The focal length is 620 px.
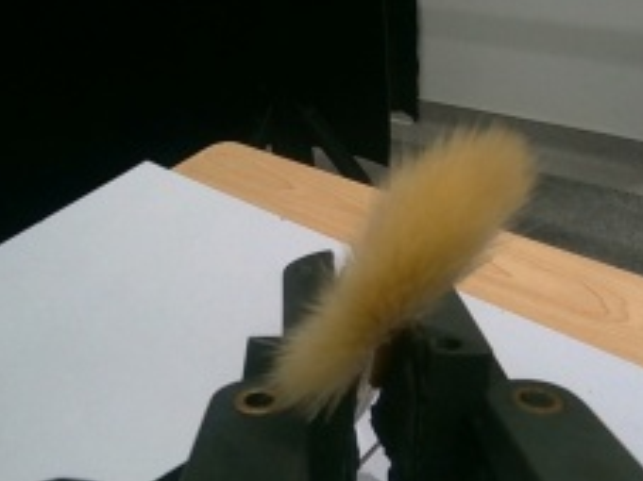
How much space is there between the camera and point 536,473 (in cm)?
6.0

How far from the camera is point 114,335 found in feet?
1.39

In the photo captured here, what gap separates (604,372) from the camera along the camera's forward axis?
345 mm

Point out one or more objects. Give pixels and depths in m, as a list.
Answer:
- bristles (414, 258): 0.074 m

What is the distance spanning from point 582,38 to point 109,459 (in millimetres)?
1620

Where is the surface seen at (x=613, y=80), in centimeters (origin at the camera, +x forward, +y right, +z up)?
(161.8, 74.1, 40.6)

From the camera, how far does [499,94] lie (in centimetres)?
184.7

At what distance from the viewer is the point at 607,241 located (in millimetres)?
1475

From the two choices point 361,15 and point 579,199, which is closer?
point 361,15

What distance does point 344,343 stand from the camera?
0.08 metres

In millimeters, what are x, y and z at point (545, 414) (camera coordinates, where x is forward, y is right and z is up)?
(71, 26, -20)

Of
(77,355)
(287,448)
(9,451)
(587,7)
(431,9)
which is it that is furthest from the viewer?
(431,9)

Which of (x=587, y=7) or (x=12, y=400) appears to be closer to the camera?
(x=12, y=400)

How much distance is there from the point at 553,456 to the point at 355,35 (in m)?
1.31

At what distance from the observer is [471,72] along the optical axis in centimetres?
186.5

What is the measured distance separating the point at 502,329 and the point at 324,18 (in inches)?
41.33

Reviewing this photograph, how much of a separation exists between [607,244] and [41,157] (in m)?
1.23

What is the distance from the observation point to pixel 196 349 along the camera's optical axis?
40.3cm
